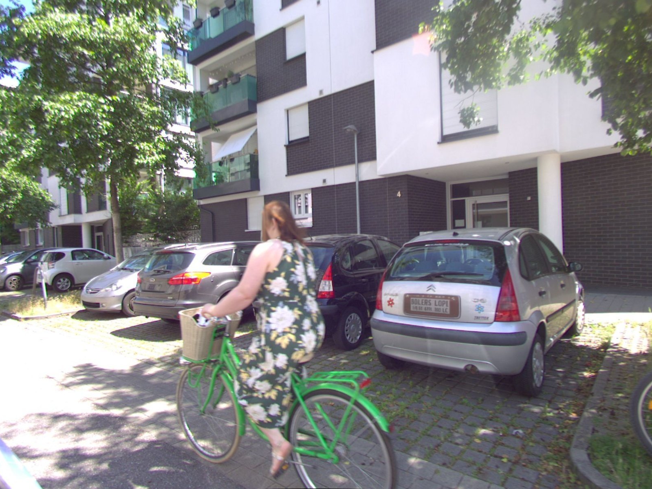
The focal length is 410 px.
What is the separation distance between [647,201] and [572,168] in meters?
1.80

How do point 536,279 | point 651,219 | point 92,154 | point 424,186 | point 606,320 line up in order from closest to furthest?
point 536,279
point 606,320
point 651,219
point 92,154
point 424,186

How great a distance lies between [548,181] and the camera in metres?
9.26

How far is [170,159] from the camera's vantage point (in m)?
10.3

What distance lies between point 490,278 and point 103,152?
975 cm

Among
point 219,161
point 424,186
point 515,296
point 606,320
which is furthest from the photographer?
point 219,161

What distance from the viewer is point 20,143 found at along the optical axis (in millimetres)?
8817

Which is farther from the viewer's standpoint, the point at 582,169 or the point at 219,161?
the point at 219,161

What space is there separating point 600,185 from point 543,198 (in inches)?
54.2

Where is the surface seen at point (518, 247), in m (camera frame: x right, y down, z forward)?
(1.81, 0.02, 3.85)

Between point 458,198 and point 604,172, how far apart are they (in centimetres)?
422

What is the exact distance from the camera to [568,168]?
33.7 ft

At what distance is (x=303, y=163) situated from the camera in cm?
1384

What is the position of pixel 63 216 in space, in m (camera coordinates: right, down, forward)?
(-17.70, -1.83, 27.02)

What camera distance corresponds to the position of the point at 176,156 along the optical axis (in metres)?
10.6

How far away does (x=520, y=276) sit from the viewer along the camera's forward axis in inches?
142

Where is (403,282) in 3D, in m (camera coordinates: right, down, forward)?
(0.77, 0.36, 4.05)

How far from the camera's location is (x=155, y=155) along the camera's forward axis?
10.2m

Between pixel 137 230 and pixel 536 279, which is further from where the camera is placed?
pixel 137 230

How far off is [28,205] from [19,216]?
3883mm

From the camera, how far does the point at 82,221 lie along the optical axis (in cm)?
2607

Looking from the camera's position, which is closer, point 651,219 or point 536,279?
point 536,279

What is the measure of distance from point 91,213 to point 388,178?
833 inches
